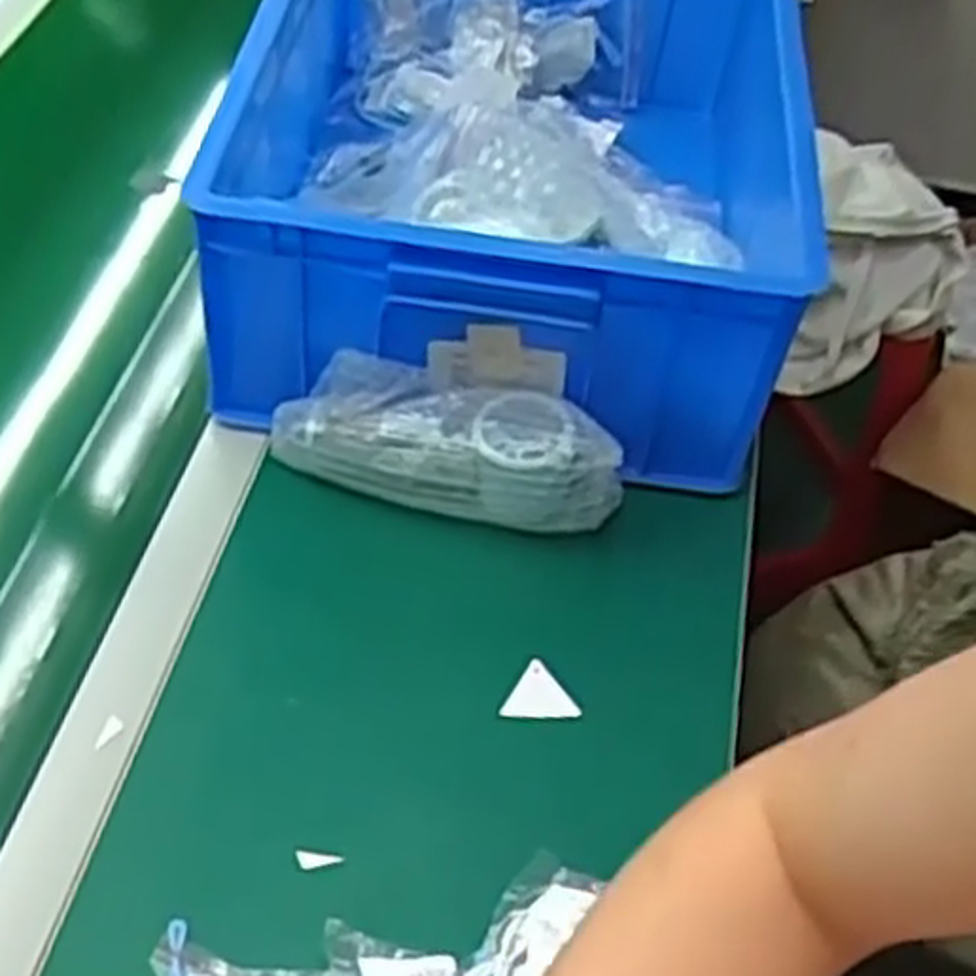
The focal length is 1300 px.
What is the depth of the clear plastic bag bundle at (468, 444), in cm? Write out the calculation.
Edges: (273, 415), (623, 484)
Physical size ≈ 20.8 cm
Apparent size = sqrt((623 - 273)^2 + (484 - 415)^2) = 357 px
Depth = focal length * physical size / apparent size = 1300 * 20.8 / 357 = 75.7 cm
